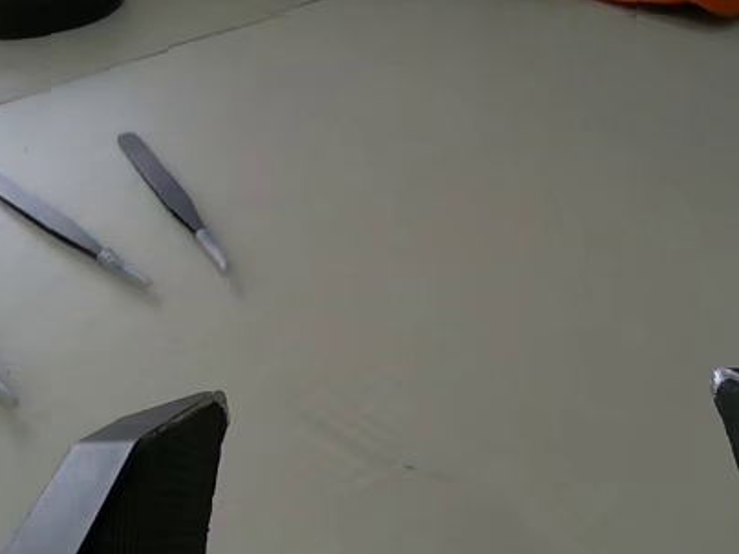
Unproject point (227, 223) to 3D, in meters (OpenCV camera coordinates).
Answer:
(-0.046, -0.017, 0.237)

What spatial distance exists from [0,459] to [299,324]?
0.08m

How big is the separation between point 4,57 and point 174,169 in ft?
0.53

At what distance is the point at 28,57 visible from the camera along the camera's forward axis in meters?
0.36

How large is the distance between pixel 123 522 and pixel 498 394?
12.1 centimetres

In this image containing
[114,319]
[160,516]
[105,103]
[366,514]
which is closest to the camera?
[160,516]

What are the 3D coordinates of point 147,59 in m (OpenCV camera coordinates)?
(-0.104, -0.102, 0.351)

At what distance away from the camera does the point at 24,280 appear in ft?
0.72

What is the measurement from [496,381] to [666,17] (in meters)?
0.26

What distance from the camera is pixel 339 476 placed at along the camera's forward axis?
0.16 m

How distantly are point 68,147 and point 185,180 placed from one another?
0.06m

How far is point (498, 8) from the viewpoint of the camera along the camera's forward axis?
0.38 m

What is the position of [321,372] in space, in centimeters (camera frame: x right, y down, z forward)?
(-1.2, 2.4, 18.3)

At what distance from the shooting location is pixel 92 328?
0.662ft

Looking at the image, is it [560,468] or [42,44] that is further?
[42,44]

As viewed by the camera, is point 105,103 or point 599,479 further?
point 105,103

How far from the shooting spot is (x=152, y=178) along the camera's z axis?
259mm

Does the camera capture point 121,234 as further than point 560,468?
Yes

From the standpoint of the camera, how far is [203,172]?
263 mm

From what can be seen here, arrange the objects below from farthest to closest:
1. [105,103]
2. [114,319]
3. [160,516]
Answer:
[105,103] → [114,319] → [160,516]

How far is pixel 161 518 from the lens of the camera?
0.248 ft

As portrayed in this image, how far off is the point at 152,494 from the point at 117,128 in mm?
247

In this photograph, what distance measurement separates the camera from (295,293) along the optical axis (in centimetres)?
20.8
